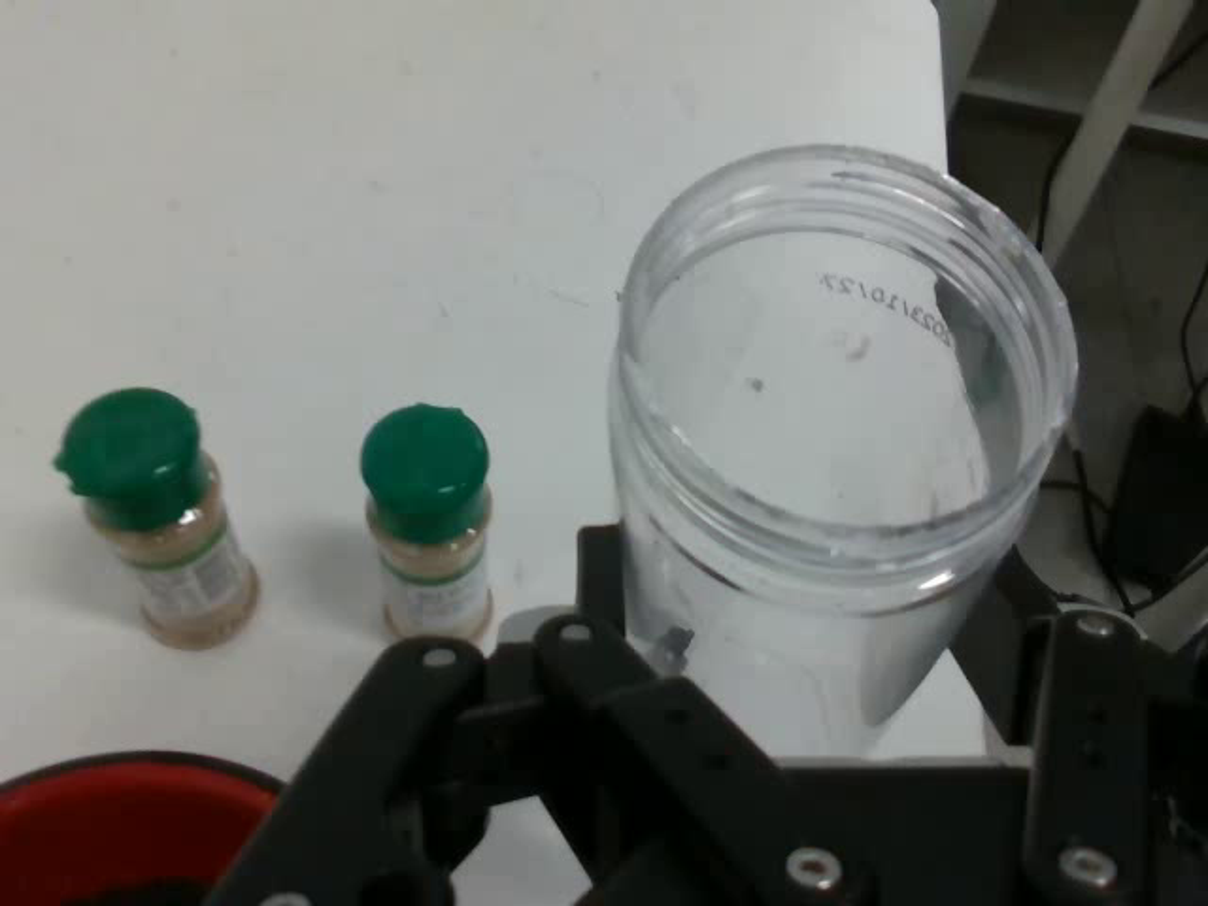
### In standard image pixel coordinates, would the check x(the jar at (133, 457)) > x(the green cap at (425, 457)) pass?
no

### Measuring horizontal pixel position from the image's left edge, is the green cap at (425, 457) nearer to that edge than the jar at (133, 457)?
no

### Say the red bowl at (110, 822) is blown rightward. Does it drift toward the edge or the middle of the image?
the middle

